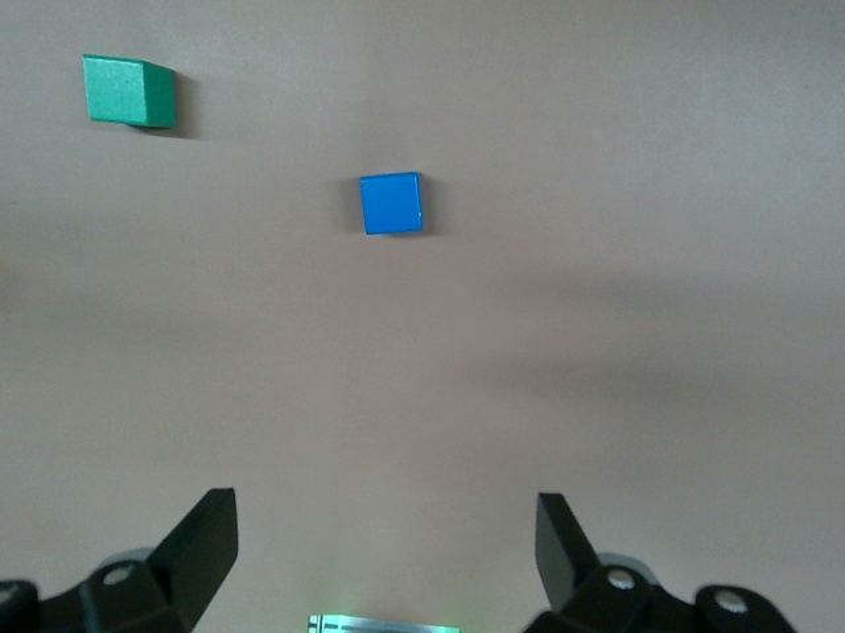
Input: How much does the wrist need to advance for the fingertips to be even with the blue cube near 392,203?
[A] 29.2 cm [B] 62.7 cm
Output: A
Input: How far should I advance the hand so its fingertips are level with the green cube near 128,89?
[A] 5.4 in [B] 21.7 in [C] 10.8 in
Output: C
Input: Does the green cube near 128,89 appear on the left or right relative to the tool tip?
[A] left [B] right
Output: A
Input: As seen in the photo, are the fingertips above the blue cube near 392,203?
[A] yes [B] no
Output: B
